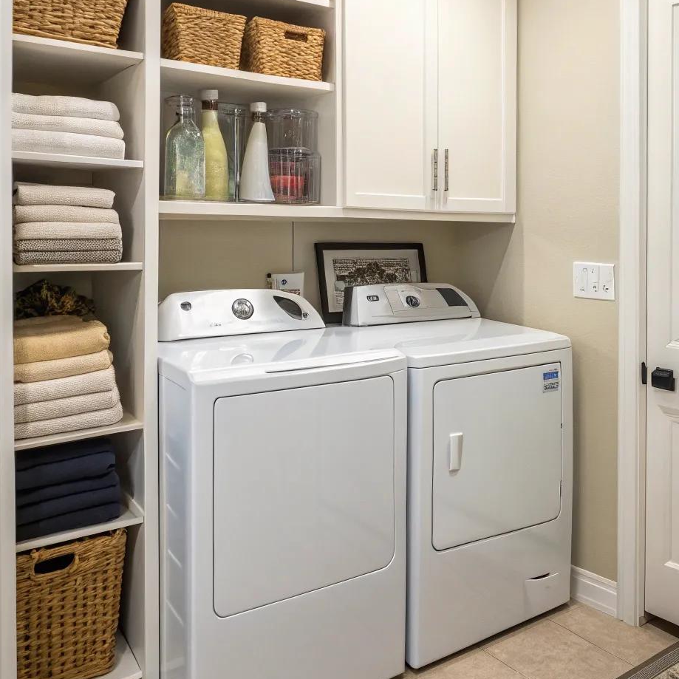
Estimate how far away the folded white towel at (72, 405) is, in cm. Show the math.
Endpoints: (14, 417), (119, 396)
True span ≈ 26.6 cm
Apparent span = sqrt((119 - 14)^2 + (417 - 396)^2) = 107 px
Focal length ≈ 690 px
Depth = focal length * true span / apparent span = 690 * 26.6 / 107 = 171.5 cm
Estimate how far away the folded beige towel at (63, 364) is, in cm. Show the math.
Endpoints: (13, 376), (113, 359)
True span ≈ 24.9 cm
Apparent span = sqrt((113 - 13)^2 + (376 - 359)^2) = 101 px
Depth = focal length * true span / apparent span = 690 * 24.9 / 101 = 170.1 cm
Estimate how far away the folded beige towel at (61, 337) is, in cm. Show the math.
Endpoints: (13, 343), (107, 332)
True span ≈ 24.1 cm
Apparent span = sqrt((107 - 13)^2 + (343 - 332)^2) = 95 px
Depth = focal length * true span / apparent span = 690 * 24.1 / 95 = 175.0 cm
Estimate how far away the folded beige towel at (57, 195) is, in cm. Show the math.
Endpoints: (13, 194), (114, 199)
True span ≈ 25.3 cm
Apparent span = sqrt((114 - 13)^2 + (199 - 194)^2) = 101 px
Depth = focal length * true span / apparent span = 690 * 25.3 / 101 = 172.8 cm
